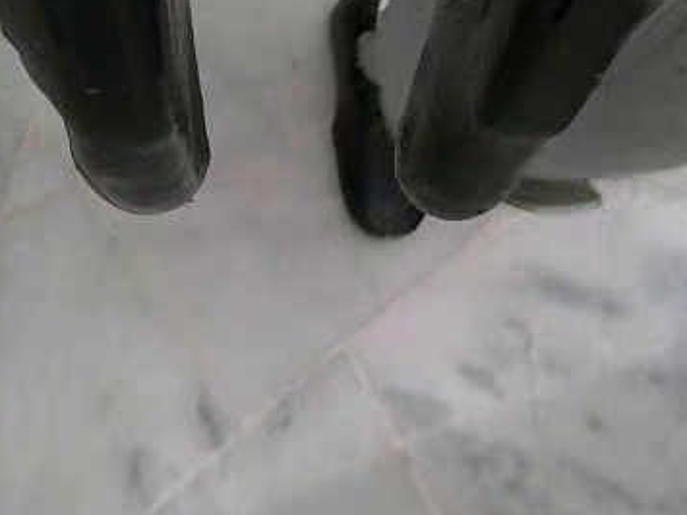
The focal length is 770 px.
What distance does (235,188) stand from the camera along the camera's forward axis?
60.3 cm

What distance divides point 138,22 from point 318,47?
1.851 feet

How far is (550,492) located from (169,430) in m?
0.30

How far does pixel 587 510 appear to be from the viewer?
0.62 m

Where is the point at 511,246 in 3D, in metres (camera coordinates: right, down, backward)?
(0.133, -0.008, -0.618)

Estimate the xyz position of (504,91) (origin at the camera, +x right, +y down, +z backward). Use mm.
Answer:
(15, -16, -73)

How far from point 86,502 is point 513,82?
1.971ft

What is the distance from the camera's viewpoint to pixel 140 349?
1.956 feet

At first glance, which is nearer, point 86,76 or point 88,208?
point 86,76

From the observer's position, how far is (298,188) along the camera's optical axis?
607 mm

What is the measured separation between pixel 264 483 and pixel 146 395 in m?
0.12

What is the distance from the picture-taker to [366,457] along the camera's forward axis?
0.61 m

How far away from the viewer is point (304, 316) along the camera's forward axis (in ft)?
1.99

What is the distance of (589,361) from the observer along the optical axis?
62.0 centimetres

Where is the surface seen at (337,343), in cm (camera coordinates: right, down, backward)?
(-0.6, 6.8, -60.8)

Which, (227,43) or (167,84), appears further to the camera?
(227,43)

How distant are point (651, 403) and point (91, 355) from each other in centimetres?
44.4

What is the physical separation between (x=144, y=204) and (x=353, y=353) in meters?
0.52

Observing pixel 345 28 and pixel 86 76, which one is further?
pixel 345 28

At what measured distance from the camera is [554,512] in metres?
0.62

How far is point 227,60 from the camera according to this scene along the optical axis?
1.974 feet
